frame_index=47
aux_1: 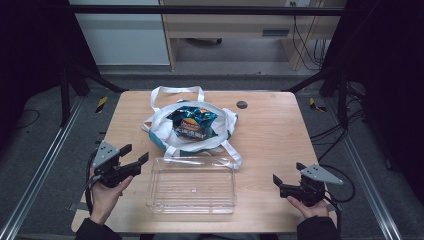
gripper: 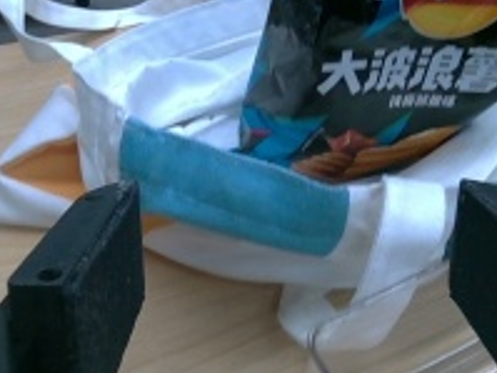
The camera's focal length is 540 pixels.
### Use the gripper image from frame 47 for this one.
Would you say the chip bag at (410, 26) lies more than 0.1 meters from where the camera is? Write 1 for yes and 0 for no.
1

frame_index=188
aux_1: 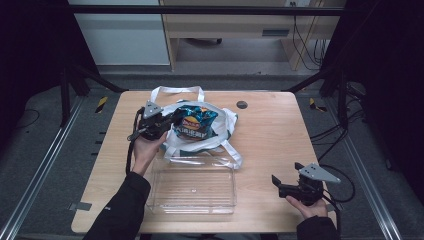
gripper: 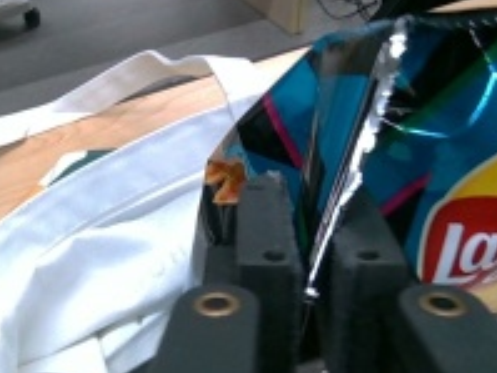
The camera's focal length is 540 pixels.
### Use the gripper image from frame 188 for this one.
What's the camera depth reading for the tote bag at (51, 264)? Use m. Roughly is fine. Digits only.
0.24

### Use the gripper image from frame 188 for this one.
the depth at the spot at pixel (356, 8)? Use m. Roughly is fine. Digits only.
1.79

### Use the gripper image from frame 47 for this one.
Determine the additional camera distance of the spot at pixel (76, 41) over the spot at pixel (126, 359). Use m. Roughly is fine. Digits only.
0.23

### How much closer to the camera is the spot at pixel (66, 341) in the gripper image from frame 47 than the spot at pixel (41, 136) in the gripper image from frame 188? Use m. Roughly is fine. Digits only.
0.32

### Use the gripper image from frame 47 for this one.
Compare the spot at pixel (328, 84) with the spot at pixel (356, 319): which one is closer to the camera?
spot at pixel (356, 319)

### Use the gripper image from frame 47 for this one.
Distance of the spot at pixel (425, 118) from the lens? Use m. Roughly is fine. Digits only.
0.27

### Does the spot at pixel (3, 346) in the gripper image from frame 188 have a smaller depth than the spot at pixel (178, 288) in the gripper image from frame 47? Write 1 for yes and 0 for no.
1

